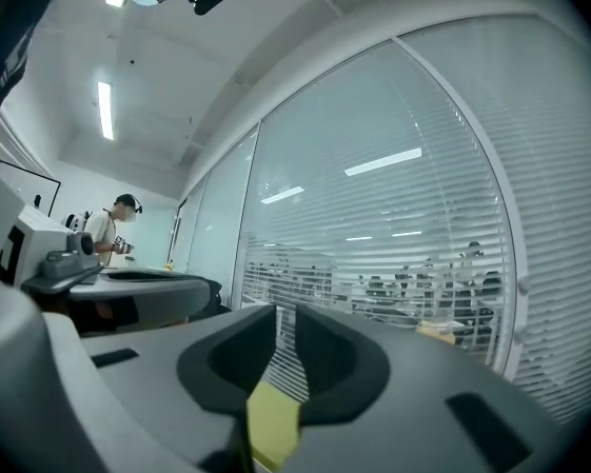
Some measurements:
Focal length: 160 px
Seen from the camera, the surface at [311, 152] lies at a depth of 0.644 meters.
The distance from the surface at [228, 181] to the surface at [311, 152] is 0.840 meters.
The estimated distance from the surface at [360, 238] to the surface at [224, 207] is 0.995 meters.
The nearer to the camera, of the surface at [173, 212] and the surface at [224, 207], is the surface at [224, 207].
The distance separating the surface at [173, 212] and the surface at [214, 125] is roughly 2.036 meters.
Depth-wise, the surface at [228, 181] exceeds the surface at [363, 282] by 0.779 meters.
